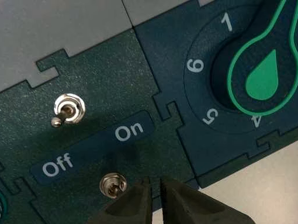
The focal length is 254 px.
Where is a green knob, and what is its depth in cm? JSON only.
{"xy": [266, 65], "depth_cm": 12.7}
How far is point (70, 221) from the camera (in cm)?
16.0
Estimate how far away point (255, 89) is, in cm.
13.0
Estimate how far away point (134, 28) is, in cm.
13.0
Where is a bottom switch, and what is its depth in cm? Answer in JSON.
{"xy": [112, 185], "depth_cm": 15.4}
